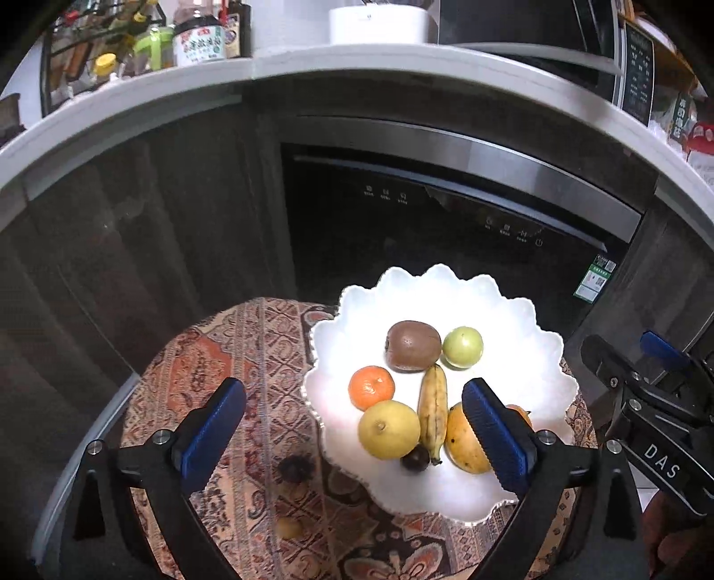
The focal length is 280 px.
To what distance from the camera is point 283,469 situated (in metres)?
0.21

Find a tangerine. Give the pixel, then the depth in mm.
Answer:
[371,387], 249 mm

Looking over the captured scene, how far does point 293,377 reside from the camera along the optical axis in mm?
302

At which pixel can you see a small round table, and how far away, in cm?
[232, 357], 31.5 cm

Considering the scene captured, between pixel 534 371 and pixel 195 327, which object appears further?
pixel 195 327

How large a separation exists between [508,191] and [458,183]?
0.07m

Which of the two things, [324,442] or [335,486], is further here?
[335,486]

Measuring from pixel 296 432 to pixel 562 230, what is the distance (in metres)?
0.43

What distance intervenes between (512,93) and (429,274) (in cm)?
26.1

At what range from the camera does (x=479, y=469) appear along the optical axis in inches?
7.90

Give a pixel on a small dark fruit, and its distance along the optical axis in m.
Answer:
[415, 457], 0.214 m

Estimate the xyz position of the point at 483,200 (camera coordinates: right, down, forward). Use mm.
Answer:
(182, -143, 334)

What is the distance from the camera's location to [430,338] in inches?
10.98

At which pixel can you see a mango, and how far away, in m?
(464, 440), 0.214 m

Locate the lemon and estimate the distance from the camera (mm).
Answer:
(389, 429), 198 mm

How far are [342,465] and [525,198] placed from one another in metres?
0.38

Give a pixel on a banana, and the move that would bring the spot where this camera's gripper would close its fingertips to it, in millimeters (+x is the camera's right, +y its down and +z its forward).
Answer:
(433, 413), offset (77, 69, 108)

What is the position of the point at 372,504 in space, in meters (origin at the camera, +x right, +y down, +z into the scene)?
(0.019, 0.189, 0.207)

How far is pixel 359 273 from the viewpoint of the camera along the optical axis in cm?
53.9

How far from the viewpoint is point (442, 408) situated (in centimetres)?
24.1

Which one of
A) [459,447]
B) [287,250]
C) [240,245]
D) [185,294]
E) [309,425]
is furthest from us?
[287,250]

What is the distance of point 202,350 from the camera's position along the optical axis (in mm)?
320

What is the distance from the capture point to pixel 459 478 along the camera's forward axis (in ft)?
0.69
